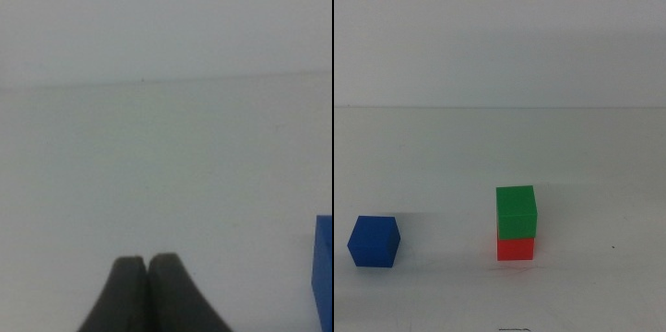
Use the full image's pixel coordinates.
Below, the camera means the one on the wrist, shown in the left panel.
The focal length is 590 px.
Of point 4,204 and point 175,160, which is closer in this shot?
point 4,204

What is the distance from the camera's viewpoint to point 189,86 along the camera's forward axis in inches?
23.99

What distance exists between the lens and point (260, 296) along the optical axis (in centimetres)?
34.7

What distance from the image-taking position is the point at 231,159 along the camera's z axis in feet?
1.58

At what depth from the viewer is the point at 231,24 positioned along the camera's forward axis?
1.953ft

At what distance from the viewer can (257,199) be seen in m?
0.43

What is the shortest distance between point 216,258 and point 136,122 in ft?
0.67

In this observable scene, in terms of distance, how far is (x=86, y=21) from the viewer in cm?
59.1

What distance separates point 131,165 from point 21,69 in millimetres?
213

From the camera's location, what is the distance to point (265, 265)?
1.211 ft

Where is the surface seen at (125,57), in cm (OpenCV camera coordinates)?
(-4.3, -11.4, 61.2)

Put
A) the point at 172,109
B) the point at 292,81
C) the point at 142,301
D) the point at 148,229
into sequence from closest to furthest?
the point at 142,301, the point at 148,229, the point at 172,109, the point at 292,81

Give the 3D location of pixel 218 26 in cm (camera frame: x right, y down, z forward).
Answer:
(5.3, -14.2, 59.7)

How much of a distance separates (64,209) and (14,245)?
48 millimetres

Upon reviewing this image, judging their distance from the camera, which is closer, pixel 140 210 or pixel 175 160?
pixel 140 210

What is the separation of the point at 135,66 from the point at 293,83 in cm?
16.3

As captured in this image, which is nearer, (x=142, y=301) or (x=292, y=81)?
(x=142, y=301)

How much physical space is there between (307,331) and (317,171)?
0.531 ft

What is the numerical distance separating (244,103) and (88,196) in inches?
7.84

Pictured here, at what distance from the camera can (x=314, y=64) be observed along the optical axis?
2.024 feet

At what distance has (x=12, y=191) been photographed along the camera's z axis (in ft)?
1.50

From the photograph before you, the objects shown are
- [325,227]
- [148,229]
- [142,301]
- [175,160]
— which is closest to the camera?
[142,301]

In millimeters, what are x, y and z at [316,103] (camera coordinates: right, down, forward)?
(140, -59, 557)
